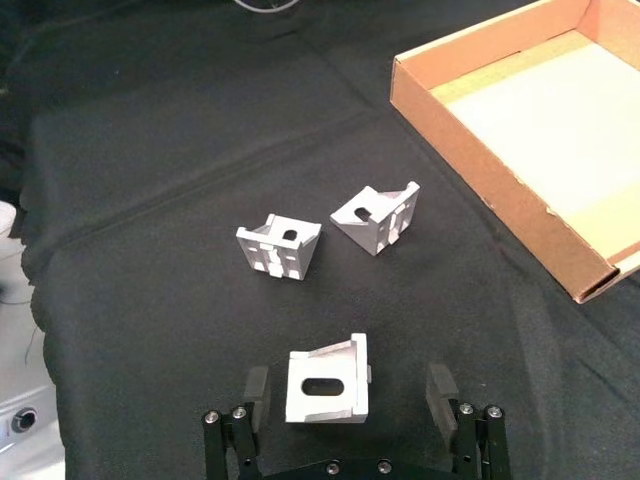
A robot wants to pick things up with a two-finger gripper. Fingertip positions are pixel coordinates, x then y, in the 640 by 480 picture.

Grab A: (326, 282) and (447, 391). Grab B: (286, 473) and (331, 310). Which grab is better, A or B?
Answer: B

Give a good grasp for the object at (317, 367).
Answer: [[269, 381], [384, 382]]

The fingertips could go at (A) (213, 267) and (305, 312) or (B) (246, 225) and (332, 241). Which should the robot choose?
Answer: B

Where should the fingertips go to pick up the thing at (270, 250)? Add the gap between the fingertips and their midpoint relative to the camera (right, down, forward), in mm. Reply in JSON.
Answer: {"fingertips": [[217, 236], [344, 278]], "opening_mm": 83, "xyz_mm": [-24, 9, 236]}

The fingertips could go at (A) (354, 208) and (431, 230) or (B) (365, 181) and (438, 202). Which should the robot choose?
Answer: A

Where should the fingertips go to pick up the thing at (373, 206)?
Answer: [[338, 244], [402, 189]]

